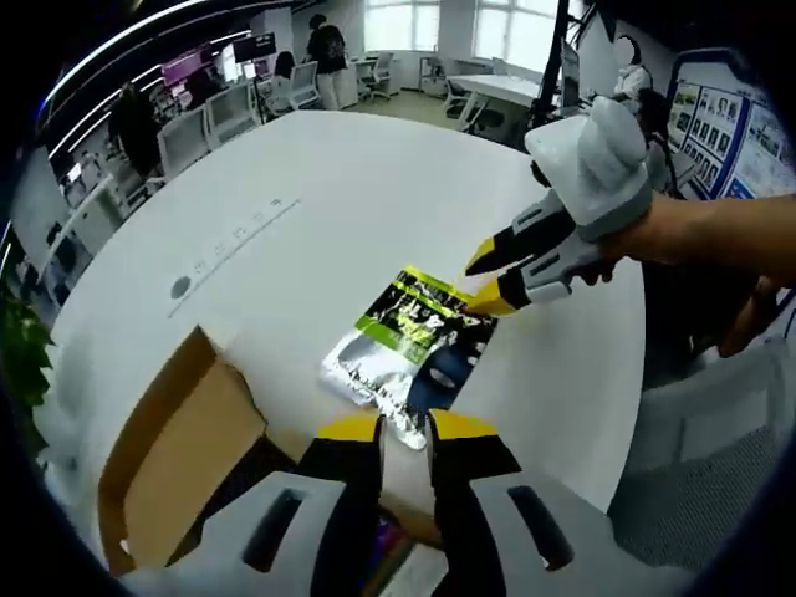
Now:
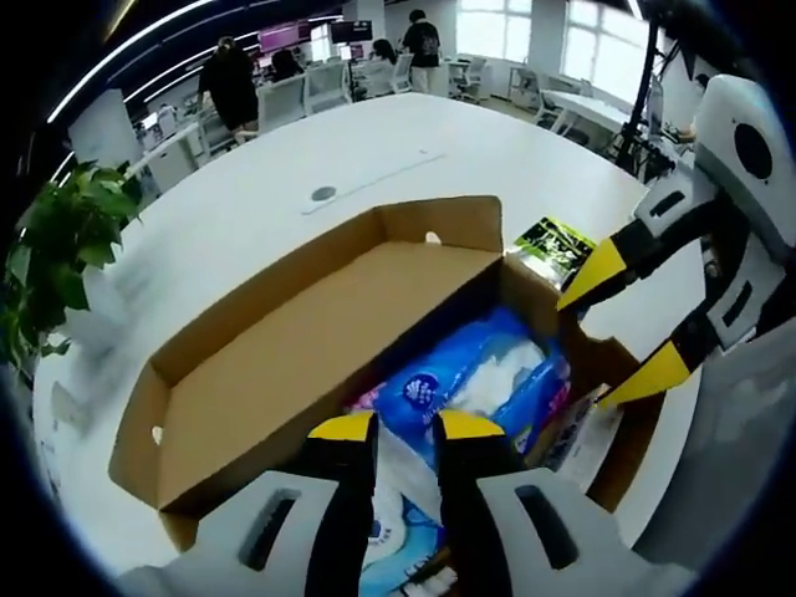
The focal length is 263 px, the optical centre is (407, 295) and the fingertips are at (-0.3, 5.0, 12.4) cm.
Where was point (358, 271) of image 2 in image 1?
[194, 406]
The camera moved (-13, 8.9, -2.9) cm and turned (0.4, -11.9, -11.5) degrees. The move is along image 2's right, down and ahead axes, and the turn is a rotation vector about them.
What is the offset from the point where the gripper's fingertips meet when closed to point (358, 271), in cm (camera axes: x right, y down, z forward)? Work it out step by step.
In image 1: (194, 406)
Lens distortion: too large to triangulate
Depth by eye: about 23.0 cm
Right of the camera = (x - centre x) * depth / focal length = (358 - 407) * 23.0 / 263 = -4.3 cm
Down from the camera = (y - centre y) * depth / focal length = (271 - 295) * 23.0 / 263 = -2.1 cm
Offset = (right, down, depth) - fingertips = (-4.3, -2.1, 23.0) - (-0.3, 5.0, 12.4) = (-4.0, -7.1, 10.6) cm
Is that point where the fingertips would close? no
